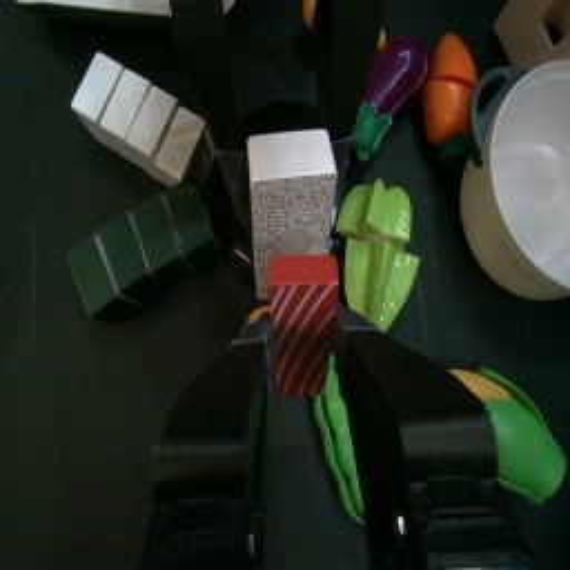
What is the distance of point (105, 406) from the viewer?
23.5 cm

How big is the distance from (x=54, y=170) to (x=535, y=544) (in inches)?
15.52

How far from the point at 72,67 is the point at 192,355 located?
0.204m

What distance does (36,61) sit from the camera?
0.282 metres

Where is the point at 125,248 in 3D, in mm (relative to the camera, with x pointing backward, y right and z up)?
(-213, -99, 16)

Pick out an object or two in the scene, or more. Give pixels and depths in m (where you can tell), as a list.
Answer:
- white bowl [524,190]: 0.239 m
- egg block [290,199]
- salmon [301,328]
- eggplant [390,87]: 0.245 m
- green pepper [375,248]: 0.229 m

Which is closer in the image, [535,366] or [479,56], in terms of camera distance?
[535,366]

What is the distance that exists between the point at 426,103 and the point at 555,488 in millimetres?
200

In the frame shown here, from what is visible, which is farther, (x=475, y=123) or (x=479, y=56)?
(x=479, y=56)

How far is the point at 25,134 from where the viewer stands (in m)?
0.269

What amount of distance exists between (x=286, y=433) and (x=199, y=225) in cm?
11.8

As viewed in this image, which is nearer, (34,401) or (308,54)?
(34,401)

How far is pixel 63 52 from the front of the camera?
283mm

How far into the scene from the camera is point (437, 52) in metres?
0.255

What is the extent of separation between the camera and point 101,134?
249 mm

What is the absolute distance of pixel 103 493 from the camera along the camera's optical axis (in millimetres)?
226

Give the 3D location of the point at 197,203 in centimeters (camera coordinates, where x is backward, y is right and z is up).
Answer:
(-21.9, -5.6, 3.7)

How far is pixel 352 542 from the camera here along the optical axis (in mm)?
227
